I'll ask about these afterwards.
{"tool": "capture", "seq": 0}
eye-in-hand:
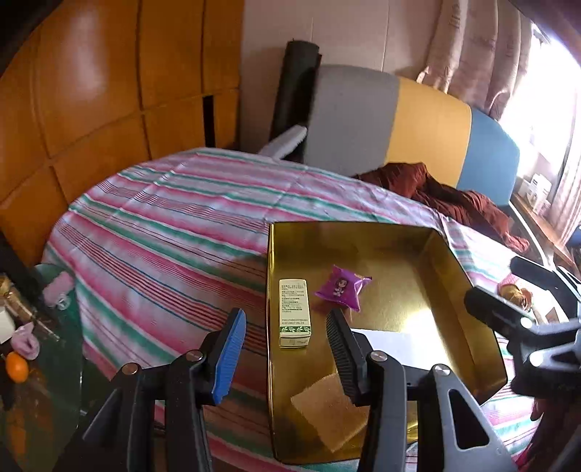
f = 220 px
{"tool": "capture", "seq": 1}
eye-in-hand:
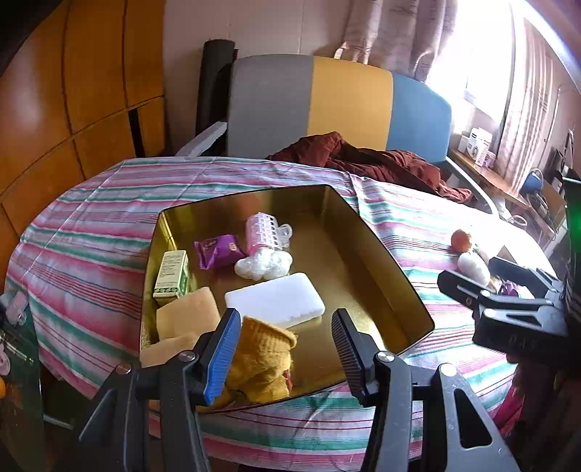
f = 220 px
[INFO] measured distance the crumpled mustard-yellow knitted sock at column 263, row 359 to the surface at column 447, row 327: 254 mm
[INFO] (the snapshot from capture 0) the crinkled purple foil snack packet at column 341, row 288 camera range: 261 mm
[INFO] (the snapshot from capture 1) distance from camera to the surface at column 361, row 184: 507 mm
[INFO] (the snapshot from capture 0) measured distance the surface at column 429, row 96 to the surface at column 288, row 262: 1022 mm
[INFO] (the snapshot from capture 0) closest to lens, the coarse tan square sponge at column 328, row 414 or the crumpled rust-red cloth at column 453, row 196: the coarse tan square sponge
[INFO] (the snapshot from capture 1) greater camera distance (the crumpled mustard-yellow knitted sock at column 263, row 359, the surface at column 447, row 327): the surface at column 447, row 327
